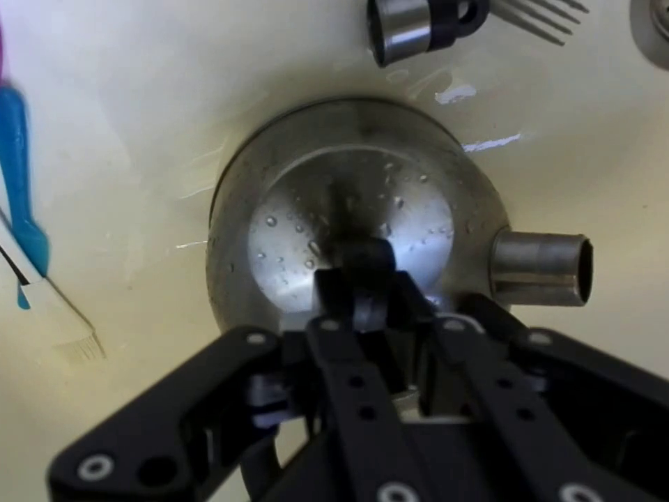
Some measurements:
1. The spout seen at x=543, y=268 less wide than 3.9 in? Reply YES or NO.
YES.
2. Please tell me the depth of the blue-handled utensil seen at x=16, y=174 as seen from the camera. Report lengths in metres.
The blue-handled utensil seen at x=16, y=174 sits about 0.342 m away.
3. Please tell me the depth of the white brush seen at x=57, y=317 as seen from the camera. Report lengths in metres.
0.402 m from the camera.
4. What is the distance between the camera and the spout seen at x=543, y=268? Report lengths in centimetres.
It's about 21.3 cm away.
